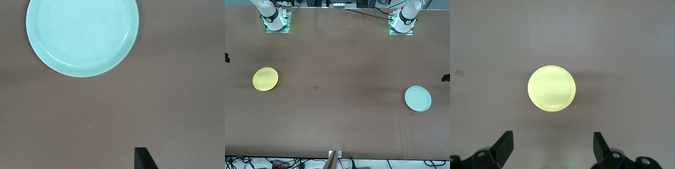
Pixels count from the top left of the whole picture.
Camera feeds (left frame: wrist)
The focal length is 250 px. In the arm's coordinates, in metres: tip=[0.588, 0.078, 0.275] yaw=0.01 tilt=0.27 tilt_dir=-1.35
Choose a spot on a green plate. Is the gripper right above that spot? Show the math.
Green plate: at (82, 21)
Where the gripper would land: (63, 41)
Error right in the image ≈ 0.034 m
Error up in the image ≈ 0.035 m
Image right, in the arm's axes = (cos(yaw), sin(yaw)) = (cos(0.01), sin(0.01)) = (1.000, 0.010)
Image up, in the arm's axes = (-sin(yaw), cos(yaw)) = (-0.010, 1.000)
Move = error right × image right + error up × image up = 0.034 × (1.000, 0.010) + 0.035 × (-0.010, 1.000) = (0.034, 0.035) m
Goal = tip + move = (0.588, 0.078) + (0.034, 0.035) = (0.622, 0.113) m
Distance to move = √(0.034² + 0.035²) = 0.049 m
Lined up (within 0.02 m)? 0.049 ≥ 0.02, so no
